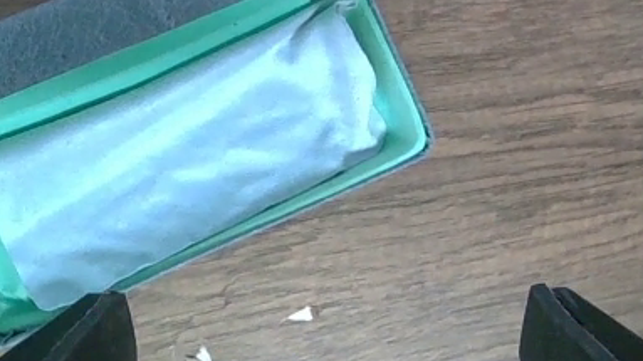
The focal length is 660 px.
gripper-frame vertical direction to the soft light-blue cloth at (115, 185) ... down
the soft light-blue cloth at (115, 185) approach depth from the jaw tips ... 11.8 centimetres
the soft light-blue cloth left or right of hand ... left
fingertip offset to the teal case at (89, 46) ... 5.5 centimetres left, 1.7 centimetres up, 7.0 centimetres forward
